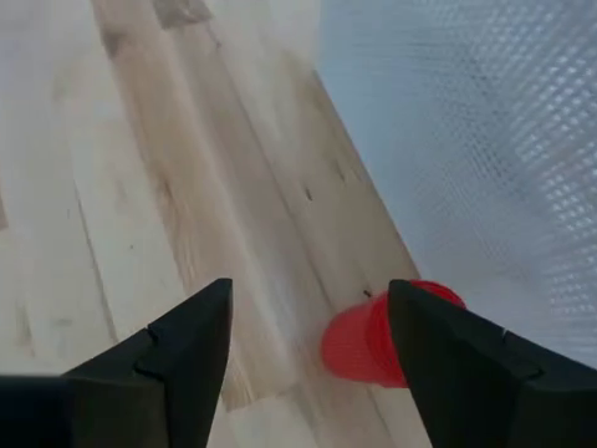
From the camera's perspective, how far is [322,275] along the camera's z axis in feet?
0.82

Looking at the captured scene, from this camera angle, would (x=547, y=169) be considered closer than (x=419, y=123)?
Yes

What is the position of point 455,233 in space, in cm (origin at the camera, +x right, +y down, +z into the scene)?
(7.6, 0.5, 20.2)

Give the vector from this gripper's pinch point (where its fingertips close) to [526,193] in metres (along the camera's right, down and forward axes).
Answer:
(0.077, -0.030, 0.038)

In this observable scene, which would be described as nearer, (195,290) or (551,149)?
(551,149)

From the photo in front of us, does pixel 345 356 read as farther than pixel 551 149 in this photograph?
Yes

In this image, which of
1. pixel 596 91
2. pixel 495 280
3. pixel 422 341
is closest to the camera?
pixel 422 341

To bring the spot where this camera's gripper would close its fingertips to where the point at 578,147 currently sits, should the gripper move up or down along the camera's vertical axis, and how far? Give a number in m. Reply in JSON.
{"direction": "up", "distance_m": 0.041}

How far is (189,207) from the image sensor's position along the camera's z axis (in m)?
0.25

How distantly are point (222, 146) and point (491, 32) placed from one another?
7.00 inches

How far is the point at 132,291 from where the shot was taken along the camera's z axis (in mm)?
232

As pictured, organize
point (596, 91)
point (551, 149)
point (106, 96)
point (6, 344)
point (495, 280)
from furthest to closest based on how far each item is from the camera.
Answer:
1. point (106, 96)
2. point (6, 344)
3. point (495, 280)
4. point (551, 149)
5. point (596, 91)

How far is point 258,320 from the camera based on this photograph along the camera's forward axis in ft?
0.78

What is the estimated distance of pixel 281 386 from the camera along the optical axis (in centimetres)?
22.6

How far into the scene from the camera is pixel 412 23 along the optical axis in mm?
173

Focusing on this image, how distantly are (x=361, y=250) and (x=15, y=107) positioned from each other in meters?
0.25

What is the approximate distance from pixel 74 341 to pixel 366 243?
0.599ft

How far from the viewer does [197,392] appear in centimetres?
7.3

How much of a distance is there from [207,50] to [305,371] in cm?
23.3

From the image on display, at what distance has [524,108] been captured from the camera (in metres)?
0.14

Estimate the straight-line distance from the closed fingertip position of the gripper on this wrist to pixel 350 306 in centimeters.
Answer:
14.3

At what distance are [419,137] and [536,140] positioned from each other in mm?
70

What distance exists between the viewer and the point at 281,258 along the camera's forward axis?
0.25 meters

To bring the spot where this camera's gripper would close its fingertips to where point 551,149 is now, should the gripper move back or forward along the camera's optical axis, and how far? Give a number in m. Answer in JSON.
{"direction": "forward", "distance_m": 0.021}

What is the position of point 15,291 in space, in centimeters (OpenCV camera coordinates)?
(-16.4, 3.9, 22.2)

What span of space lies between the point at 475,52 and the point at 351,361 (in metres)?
0.13

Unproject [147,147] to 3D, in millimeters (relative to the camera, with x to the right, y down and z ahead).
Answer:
(-101, -51, 263)
